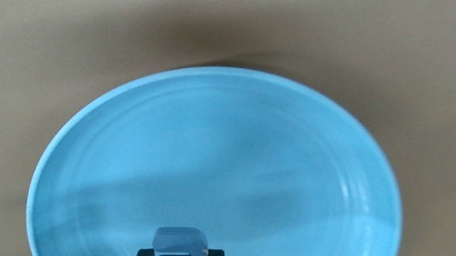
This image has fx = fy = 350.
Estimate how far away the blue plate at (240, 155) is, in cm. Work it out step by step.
Physical size ≈ 18.2 cm
Opposite edges: (31, 180), (399, 203)
Apparent size = √((399 − 31)² + (203 − 180)²) = 369 px
Distance = focal length × physical size / apparent size = 350 × 18.2 / 369 = 17.3 cm
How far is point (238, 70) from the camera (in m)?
0.150
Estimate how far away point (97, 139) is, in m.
0.178
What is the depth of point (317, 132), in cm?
17.3
